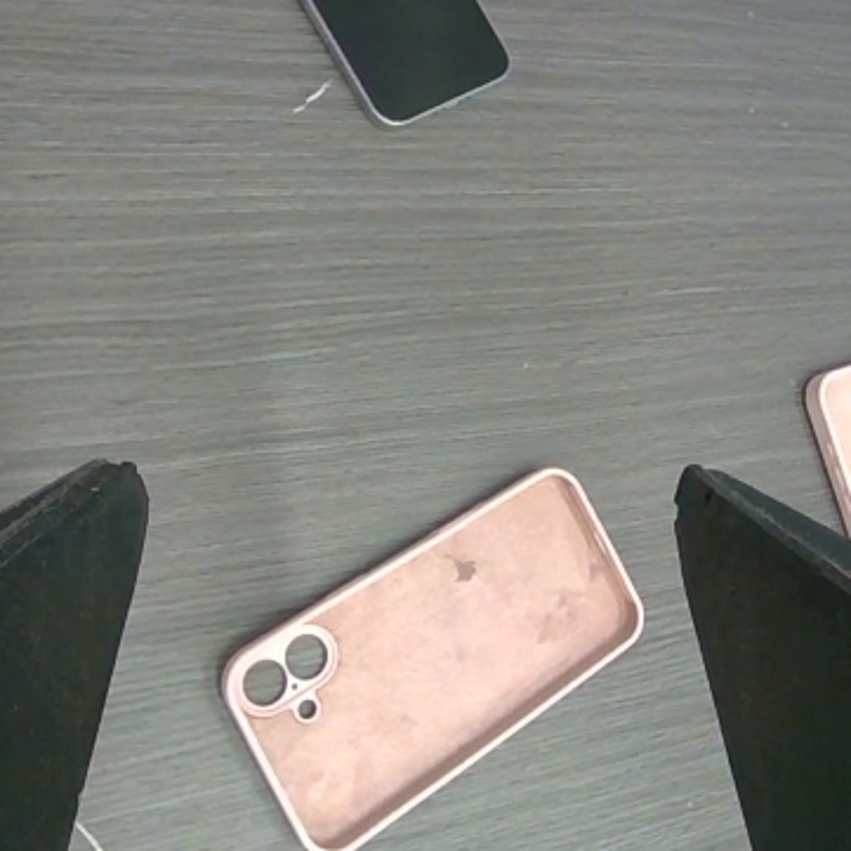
**How far must I push the gripper forward so the fingertips line up with the phone case at column 460, row 640? Tell me briefly.**
About 72 millimetres, forward only.

**How much do the fingers need to go left or right to get in line with the phone case at column 460, row 640? Tell me briefly.**
16 millimetres to the right.

